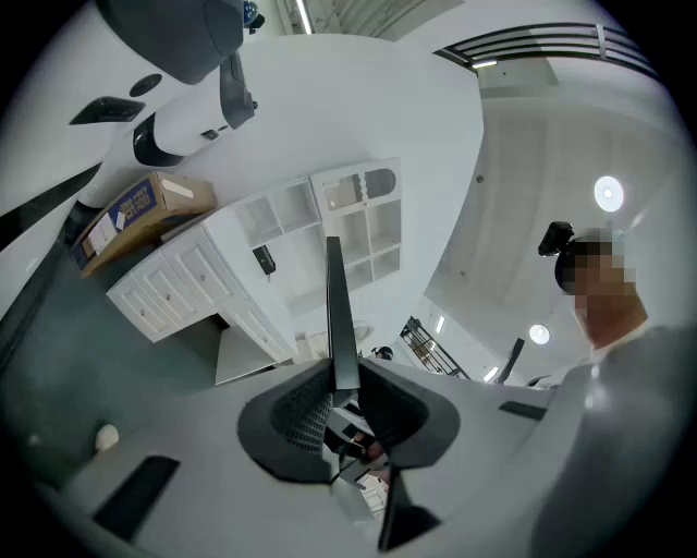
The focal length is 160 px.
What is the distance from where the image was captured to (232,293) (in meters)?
0.618

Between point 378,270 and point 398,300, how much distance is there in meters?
0.845

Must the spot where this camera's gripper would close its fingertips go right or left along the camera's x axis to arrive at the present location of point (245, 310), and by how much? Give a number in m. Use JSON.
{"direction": "left", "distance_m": 0.496}

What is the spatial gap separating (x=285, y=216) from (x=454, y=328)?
195.51 inches

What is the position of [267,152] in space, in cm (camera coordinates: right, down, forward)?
(-49.1, -75.7, 78.6)

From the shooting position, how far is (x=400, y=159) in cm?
89.5

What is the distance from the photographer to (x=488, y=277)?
3008 mm

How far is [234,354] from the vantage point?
1.284 metres

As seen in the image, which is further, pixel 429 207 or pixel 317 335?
pixel 317 335

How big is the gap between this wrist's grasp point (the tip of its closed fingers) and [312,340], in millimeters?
1877

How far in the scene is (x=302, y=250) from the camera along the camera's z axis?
123.7 centimetres

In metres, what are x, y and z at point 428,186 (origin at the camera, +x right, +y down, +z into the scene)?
(0.746, -0.853, 1.340)

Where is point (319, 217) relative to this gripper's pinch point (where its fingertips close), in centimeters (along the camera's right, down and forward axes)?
(-18.4, -41.4, 83.2)

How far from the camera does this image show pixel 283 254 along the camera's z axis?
1.193m

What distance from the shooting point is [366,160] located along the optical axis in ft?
3.399

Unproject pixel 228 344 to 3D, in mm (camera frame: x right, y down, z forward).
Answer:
(-1221, 682, 1372)

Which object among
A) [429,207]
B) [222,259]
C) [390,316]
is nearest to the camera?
[222,259]

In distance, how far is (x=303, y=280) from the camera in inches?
54.98

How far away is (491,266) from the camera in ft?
9.257

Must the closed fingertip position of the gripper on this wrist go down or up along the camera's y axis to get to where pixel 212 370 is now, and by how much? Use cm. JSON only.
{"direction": "down", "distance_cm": 80.2}

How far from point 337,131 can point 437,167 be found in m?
0.987

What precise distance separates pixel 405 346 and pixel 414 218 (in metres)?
3.320

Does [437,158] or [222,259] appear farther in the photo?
[437,158]

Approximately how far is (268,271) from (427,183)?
1549 mm

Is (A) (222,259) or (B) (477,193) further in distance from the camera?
(B) (477,193)

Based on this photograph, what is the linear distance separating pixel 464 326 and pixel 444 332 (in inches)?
30.09

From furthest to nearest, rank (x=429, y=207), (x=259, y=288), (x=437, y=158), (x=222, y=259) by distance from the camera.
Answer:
(x=429, y=207), (x=437, y=158), (x=259, y=288), (x=222, y=259)
